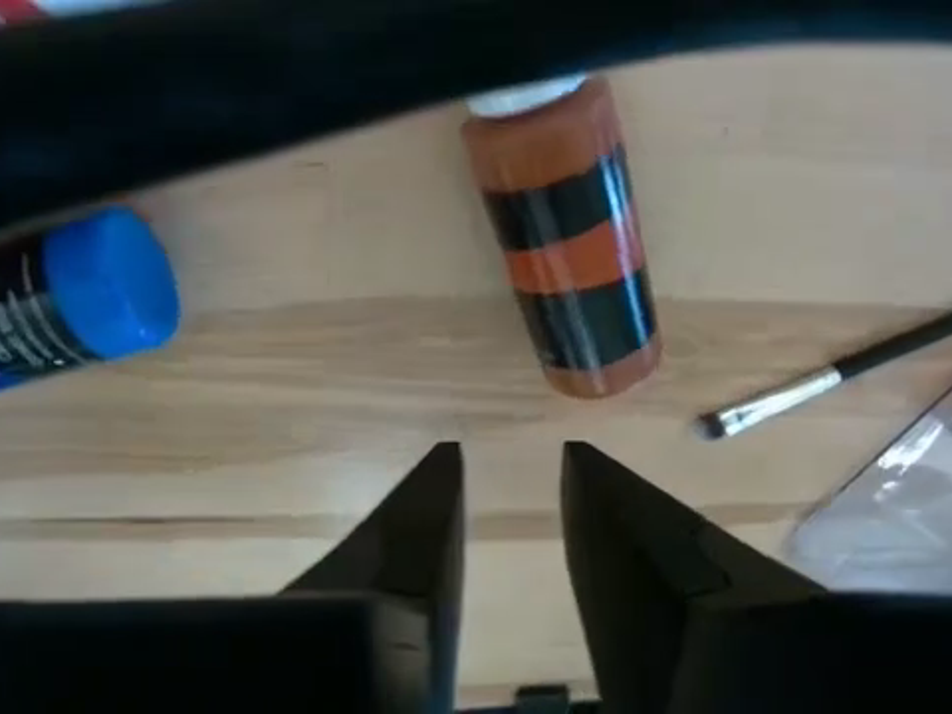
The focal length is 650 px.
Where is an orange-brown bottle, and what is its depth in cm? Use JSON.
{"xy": [570, 238], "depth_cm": 14.4}
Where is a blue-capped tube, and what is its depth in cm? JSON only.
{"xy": [4, 328], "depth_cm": 13.9}
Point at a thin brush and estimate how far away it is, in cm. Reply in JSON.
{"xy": [897, 346], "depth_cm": 21.5}
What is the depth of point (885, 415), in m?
0.237
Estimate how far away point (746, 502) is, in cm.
25.5
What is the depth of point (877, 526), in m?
0.274
